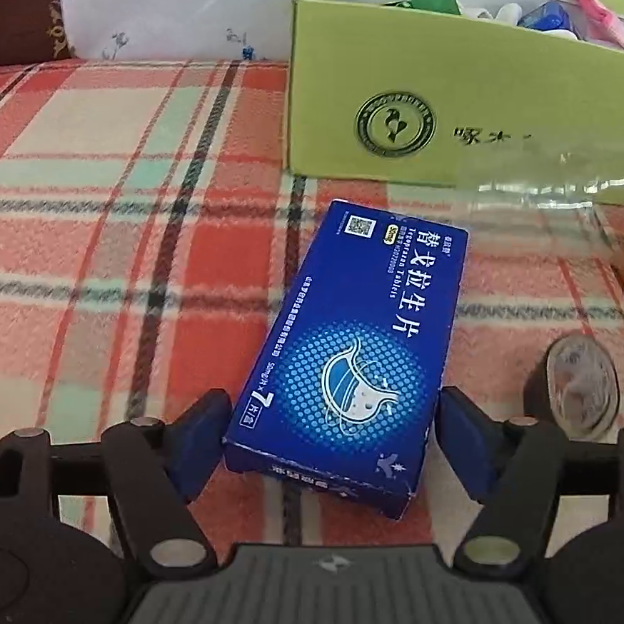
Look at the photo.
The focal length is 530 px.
[request] Determine whether the blue medicine box near (338, 396) is down or up from the light green box near (370, 71) in the image.
[reply] down
[request] I'm curious, is the blue medicine box near (338, 396) wider than 10 cm? Write 1 for yes and 0 for no.
[reply] 0
[request] To be at the blue medicine box near (338, 396), must the light green box near (370, 71) go farther from the camera or closer to it?
[reply] closer
